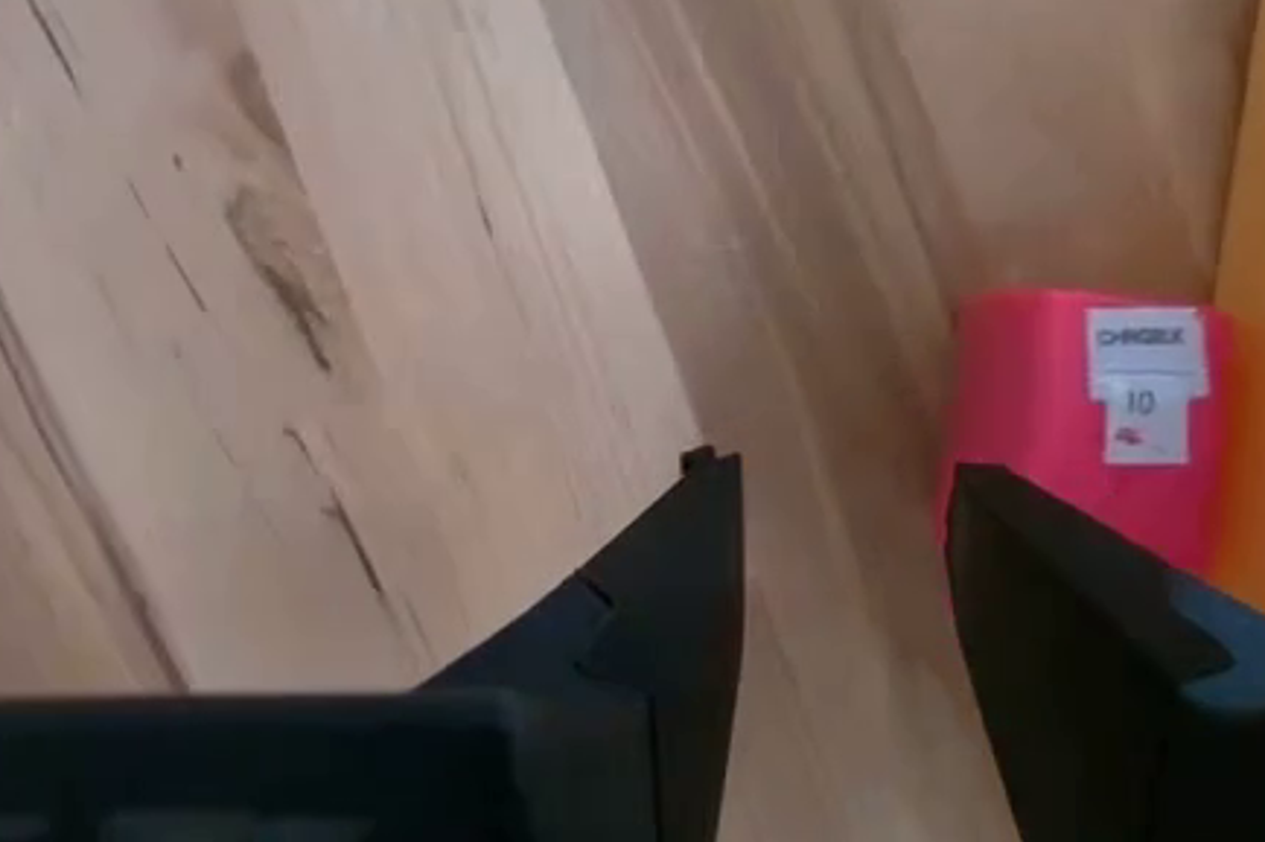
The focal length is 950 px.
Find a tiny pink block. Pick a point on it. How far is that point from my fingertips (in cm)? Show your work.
Where the fingertips would meet: at (857, 486), depth ≈ 10.9 cm
Tiny pink block: at (1091, 429), depth ≈ 13.0 cm
Ahead = object depth - fingertip depth = 13.0 - 10.9 = 2.1 cm
Right of the fingertips ≈ 3.4 cm
Down from the fingertips ≈ -0.4 cm
Total distance = √(ahead² + right² + down²) = √(2.1² + 3.4² + (-0.4)²) = 4.0 cm
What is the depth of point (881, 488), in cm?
15.1
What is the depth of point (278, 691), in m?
0.144
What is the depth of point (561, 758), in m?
0.041
